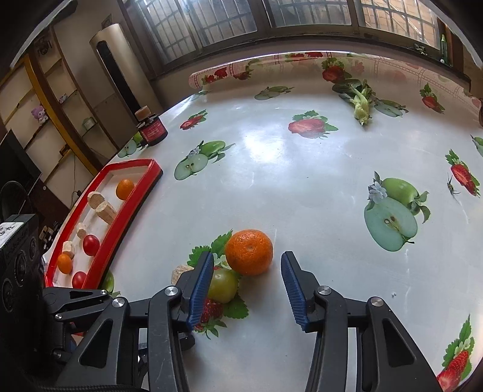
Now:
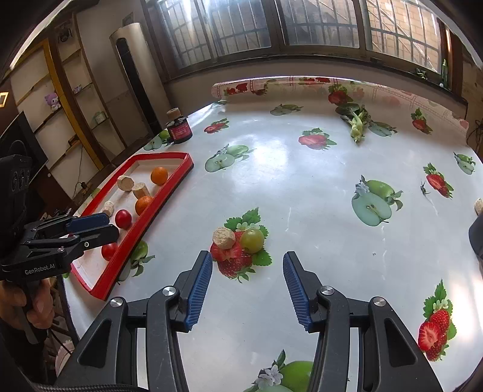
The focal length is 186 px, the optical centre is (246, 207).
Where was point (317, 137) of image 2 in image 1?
[312, 121]
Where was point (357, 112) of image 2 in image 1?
[359, 89]
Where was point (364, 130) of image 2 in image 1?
[370, 109]
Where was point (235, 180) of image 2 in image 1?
[207, 189]
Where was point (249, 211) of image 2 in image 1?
[220, 236]
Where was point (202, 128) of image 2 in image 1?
[178, 124]
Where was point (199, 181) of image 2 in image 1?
[167, 192]
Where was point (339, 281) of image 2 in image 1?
hidden
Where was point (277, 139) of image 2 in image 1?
[261, 129]
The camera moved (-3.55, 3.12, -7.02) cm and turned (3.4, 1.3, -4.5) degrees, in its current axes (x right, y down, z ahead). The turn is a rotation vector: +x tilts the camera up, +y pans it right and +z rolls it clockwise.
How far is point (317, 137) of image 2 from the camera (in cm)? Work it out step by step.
In image 1: (312, 121)
Lens distortion: too large to triangulate
Estimated depth ≈ 33.6 cm
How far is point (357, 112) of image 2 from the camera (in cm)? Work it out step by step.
In image 1: (359, 89)
Lens distortion: too large to triangulate
Estimated depth ≈ 34.0 cm
